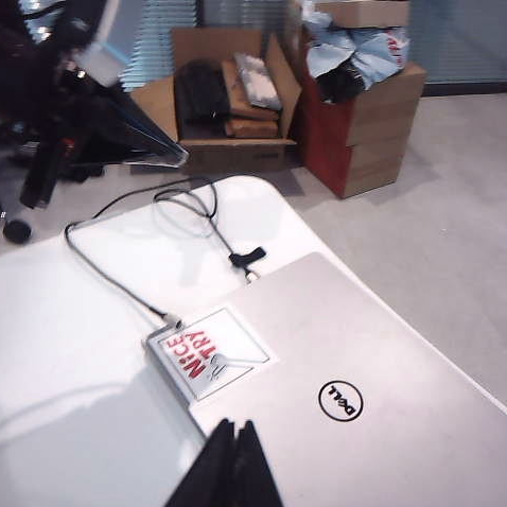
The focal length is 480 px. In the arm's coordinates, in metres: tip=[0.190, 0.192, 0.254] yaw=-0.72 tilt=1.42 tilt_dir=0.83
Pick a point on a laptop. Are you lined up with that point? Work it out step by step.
Laptop: at (396, 424)
Going straight down, the gripper lands: below the image
Error right in the image ≈ 0.140 m
Error up in the image ≈ 0.176 m
Image right, in the arm's axes = (cos(yaw), sin(yaw)) = (cos(-0.72), sin(-0.72)) = (0.752, -0.659)
Image up, in the arm's axes = (-sin(yaw), cos(yaw)) = (0.659, 0.752)
Move = error right × image right + error up × image up = 0.140 × (0.752, -0.659) + 0.176 × (0.659, 0.752) = (0.221, 0.040) m
Goal = tip + move = (0.190, 0.192) + (0.221, 0.040) = (0.411, 0.232) m
Distance to move = √(0.221² + 0.040²) = 0.225 m
Lined up (within 0.02 m)? 0.225 ≥ 0.02, so no
